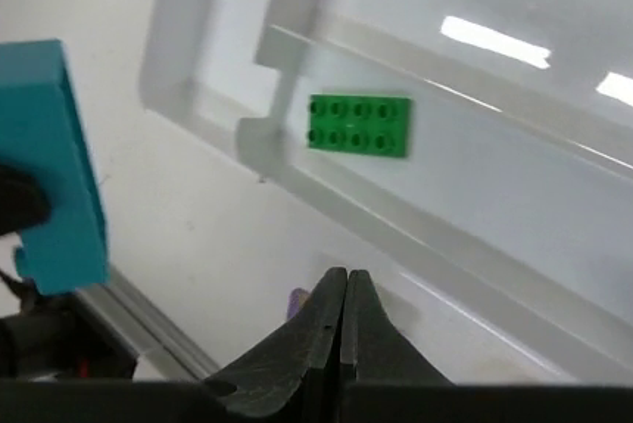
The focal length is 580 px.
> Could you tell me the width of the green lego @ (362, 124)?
In reality, the green lego @ (362, 124) is 0.030 m wide.
